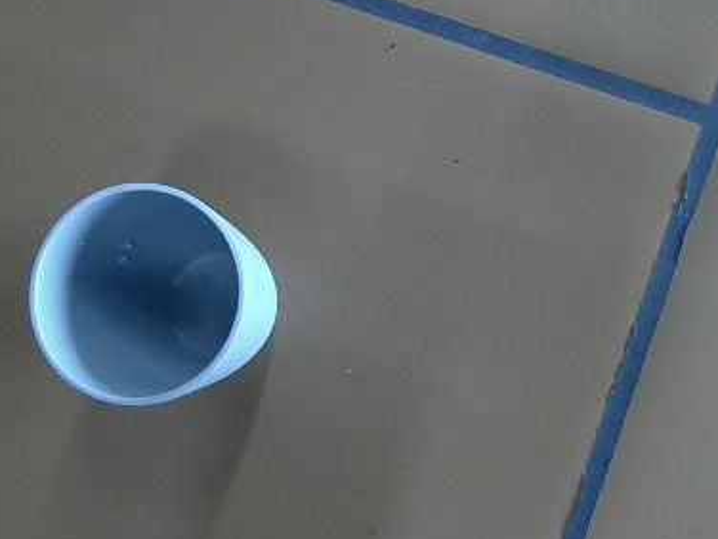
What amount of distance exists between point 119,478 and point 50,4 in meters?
0.233

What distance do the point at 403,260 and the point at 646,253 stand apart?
0.114m

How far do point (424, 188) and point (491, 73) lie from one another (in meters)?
0.064

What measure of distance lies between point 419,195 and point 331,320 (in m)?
0.072

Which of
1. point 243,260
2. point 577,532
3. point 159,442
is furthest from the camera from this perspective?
point 159,442

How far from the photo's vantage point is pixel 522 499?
0.401 metres

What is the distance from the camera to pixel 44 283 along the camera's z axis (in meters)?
0.340

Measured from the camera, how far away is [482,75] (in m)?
0.418

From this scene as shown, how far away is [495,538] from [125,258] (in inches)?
8.15

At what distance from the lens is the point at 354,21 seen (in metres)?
0.429

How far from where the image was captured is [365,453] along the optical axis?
413 mm

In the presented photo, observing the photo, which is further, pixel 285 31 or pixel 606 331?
pixel 285 31

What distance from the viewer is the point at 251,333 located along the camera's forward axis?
1.242ft

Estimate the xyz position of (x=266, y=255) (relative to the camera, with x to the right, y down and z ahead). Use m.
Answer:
(-0.044, -0.007, 0.426)

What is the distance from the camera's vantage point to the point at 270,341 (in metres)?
0.423

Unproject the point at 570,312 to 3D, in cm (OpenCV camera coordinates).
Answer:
(9.8, 2.0, 40.5)

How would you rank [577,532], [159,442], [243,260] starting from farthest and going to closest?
[159,442] > [577,532] > [243,260]

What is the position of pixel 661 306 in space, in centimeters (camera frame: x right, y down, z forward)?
(14.0, 1.7, 39.9)

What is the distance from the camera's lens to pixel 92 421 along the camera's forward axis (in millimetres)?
431

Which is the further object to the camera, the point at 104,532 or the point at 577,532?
the point at 104,532

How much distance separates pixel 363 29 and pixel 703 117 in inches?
6.63

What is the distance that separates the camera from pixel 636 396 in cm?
39.8
